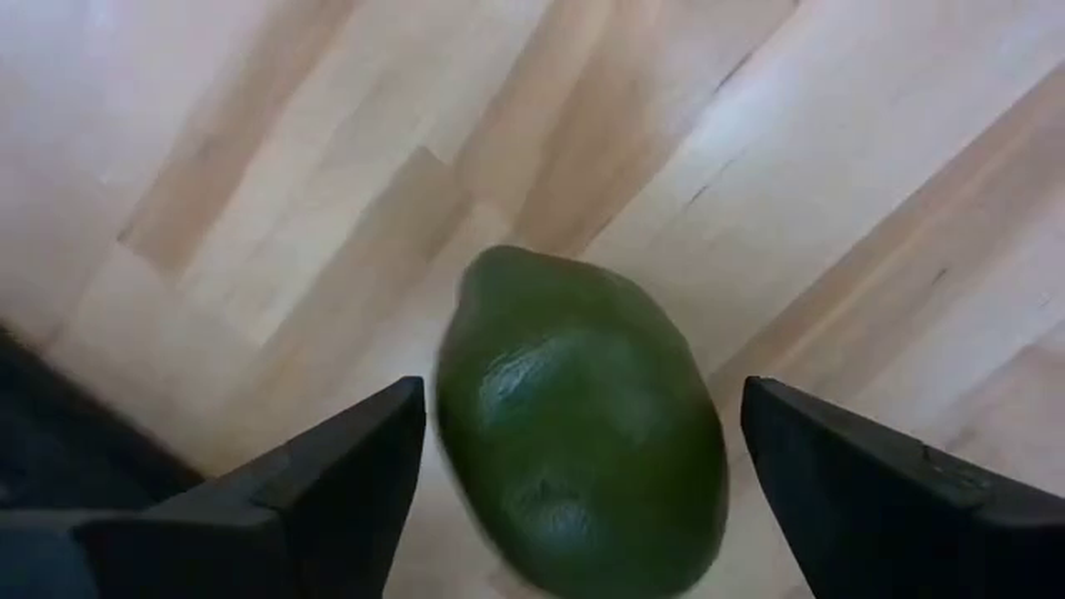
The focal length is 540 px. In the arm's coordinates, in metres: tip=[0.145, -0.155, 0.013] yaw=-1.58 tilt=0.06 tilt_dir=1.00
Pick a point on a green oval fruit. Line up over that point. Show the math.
Green oval fruit: pixel (579, 423)
Spot straight below the gripper: (587, 398)
Gap right in the image ≈ -0.001 m
Gap up in the image ≈ 0.006 m (measured parallel to the ground, though from here the point appears below the landing spot)
Image right, in the arm's axes = (cos(yaw), sin(yaw)) = (cos(-1.58), sin(-1.58)) = (-0.009, -1.000)
Image up, in the arm's axes = (-sin(yaw), cos(yaw)) = (1.000, -0.009)
Move = gap right * image right + gap up * image up = -0.001 * (-0.009, -1.000) + 0.006 * (1.000, -0.009) = (0.006, 0.001) m
Target = tip + move = (0.145, -0.155) + (0.006, 0.001) = (0.151, -0.154) m
Length of the move = sqrt(0.006^2 + 0.001^2) = 0.006 m
Lined up before moving (within 0.02 m)? 0.006 < 0.02, so yes
